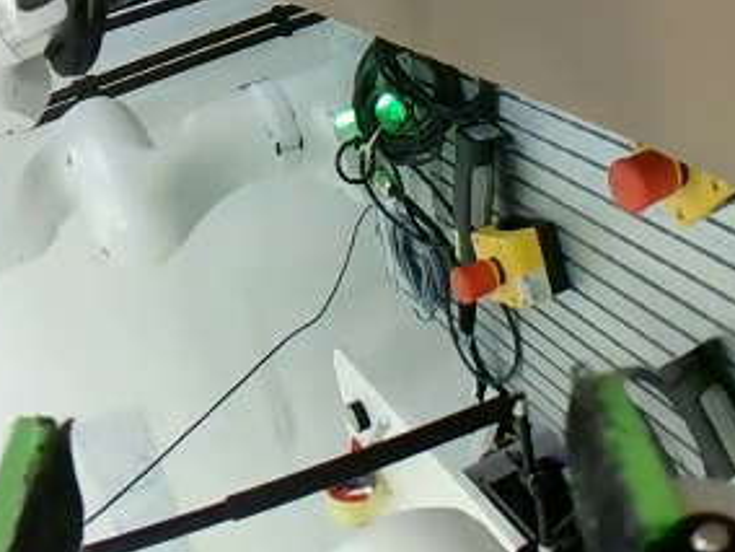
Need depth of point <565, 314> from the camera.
Roughly 94.2 centimeters.
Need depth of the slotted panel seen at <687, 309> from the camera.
Roughly 73.9 centimeters.
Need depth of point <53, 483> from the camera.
Roughly 13.2 centimeters.
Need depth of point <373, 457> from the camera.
Roughly 80.0 centimeters.
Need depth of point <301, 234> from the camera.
Roughly 190.2 centimeters.
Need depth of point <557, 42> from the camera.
Roughly 52.9 centimeters.
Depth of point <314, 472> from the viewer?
About 78.6 centimeters from the camera.
